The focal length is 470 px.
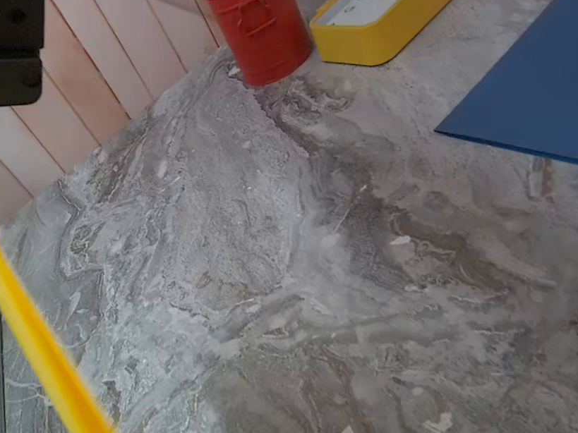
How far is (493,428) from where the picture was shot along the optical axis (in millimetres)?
255

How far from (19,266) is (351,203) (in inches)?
16.39

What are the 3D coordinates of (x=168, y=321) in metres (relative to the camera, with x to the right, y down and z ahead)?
(-0.102, 0.081, 0.380)

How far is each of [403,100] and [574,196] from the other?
0.553ft

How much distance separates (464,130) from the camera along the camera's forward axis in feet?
1.291

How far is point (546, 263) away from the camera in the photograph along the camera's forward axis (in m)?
0.302

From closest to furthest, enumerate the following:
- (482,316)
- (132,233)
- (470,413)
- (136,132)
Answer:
(470,413) < (482,316) < (132,233) < (136,132)

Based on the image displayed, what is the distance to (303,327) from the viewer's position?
1.085 ft

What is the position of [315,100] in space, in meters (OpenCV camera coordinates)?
(0.022, -0.114, 0.510)

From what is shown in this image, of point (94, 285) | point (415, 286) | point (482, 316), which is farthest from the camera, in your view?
point (94, 285)

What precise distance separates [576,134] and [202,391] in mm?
295

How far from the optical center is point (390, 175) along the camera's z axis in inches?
15.50

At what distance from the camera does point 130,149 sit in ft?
2.035

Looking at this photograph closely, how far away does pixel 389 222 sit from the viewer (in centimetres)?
36.3

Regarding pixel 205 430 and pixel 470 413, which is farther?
pixel 205 430

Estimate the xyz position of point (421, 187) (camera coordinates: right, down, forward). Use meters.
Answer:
(0.092, -0.020, 0.373)

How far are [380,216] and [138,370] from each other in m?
0.215

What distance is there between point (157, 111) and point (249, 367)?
44.9cm

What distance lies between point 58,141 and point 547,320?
0.636 meters

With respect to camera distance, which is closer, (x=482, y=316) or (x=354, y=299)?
(x=482, y=316)

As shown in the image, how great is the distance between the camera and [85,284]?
460 mm

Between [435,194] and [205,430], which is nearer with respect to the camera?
[205,430]

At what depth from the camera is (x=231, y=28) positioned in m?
0.535
